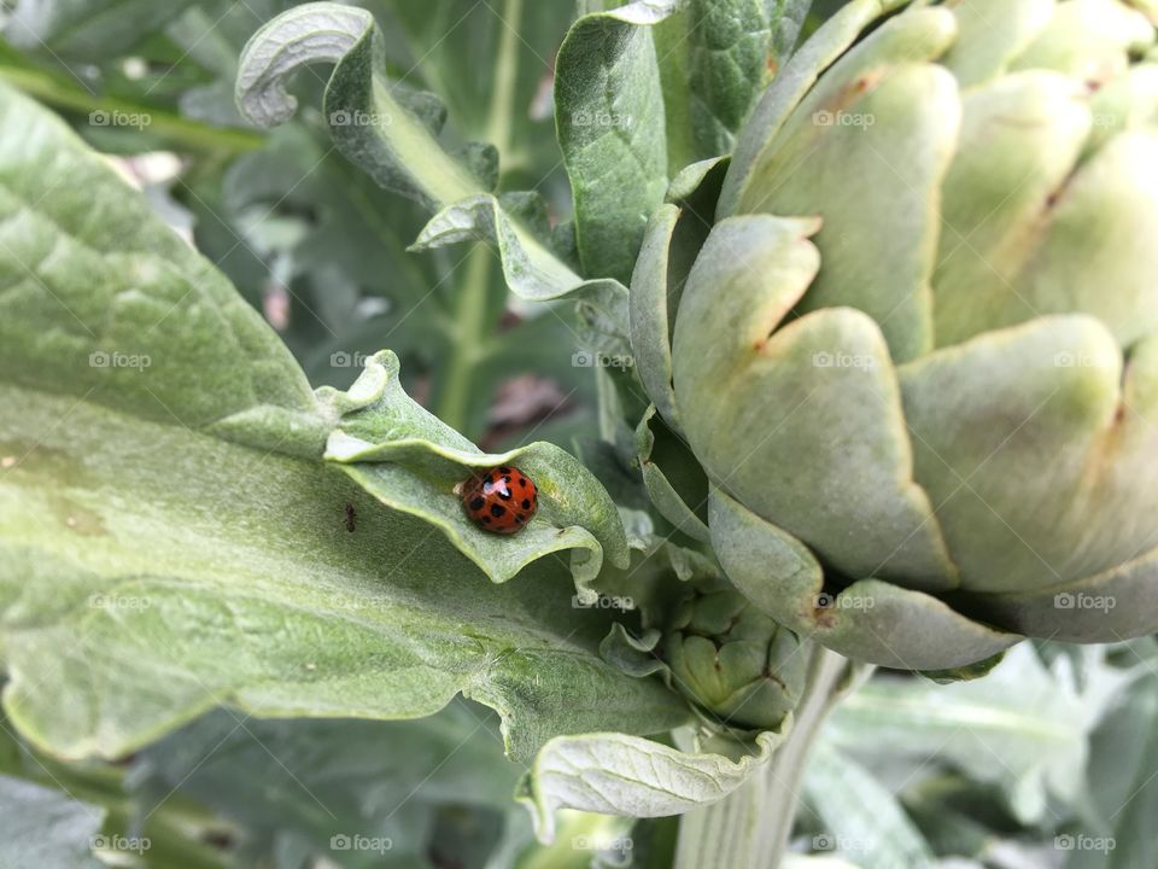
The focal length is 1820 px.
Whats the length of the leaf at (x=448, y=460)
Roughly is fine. 3 cm
